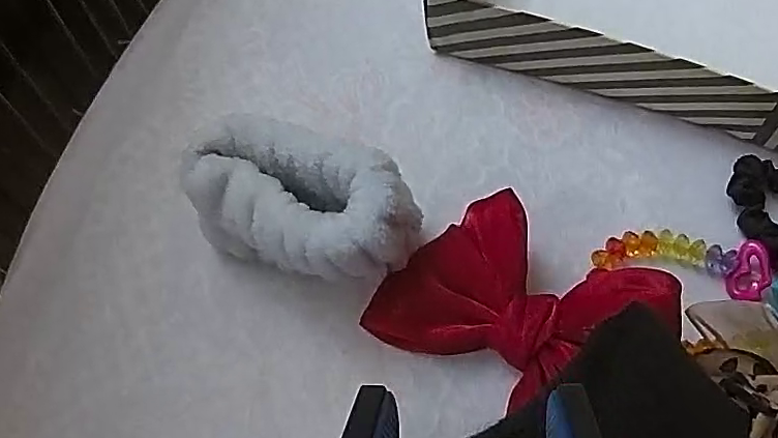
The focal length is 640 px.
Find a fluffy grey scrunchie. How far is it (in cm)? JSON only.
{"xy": [287, 197], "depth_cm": 19.2}
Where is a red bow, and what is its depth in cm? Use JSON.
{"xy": [459, 295], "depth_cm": 20.9}
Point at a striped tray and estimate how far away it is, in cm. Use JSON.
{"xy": [465, 29], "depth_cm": 25.1}
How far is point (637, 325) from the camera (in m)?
0.162
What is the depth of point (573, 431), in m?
0.102
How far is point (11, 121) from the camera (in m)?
0.314
